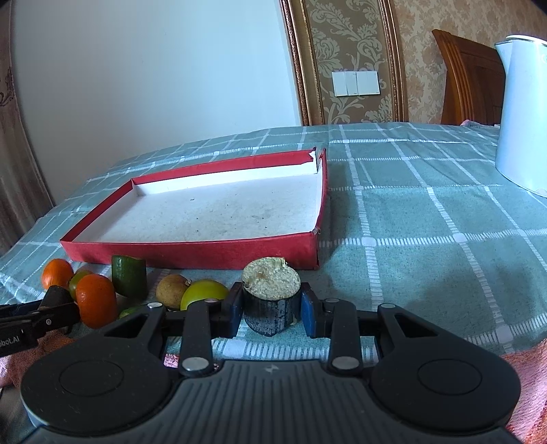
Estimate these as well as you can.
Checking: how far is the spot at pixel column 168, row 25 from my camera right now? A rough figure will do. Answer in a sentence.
The z-distance from the camera to the spot at pixel column 168, row 25 is 65 cm.
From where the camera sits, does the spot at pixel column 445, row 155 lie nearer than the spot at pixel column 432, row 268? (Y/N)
N.
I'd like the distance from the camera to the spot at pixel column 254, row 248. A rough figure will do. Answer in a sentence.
From where the picture was taken, the spot at pixel column 254, row 248 is about 18 cm away.
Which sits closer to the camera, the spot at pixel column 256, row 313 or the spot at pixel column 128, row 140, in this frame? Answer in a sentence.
From the camera's viewpoint, the closer of the spot at pixel column 256, row 313 and the spot at pixel column 128, row 140 is the spot at pixel column 256, row 313.
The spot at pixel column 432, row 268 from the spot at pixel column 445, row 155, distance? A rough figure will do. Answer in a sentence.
The 3D distance between the spot at pixel column 432, row 268 and the spot at pixel column 445, row 155 comes to 29 cm.
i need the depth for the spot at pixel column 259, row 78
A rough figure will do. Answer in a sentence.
In camera coordinates, the spot at pixel column 259, row 78 has a depth of 80 cm.
